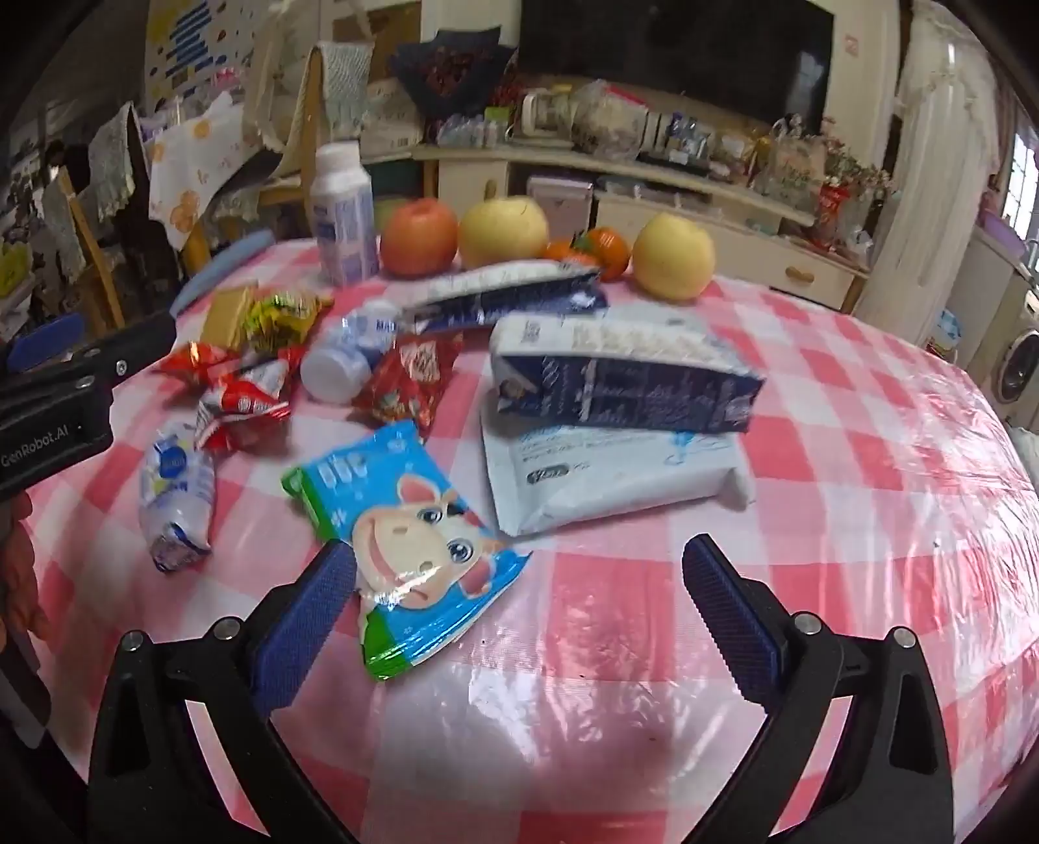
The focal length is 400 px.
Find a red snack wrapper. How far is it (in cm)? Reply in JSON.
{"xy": [409, 379], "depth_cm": 21.1}
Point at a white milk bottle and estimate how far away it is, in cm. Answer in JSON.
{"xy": [341, 191], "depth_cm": 26.8}
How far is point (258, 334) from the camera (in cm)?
23.1
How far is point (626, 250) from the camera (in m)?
0.342
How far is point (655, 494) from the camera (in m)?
0.173
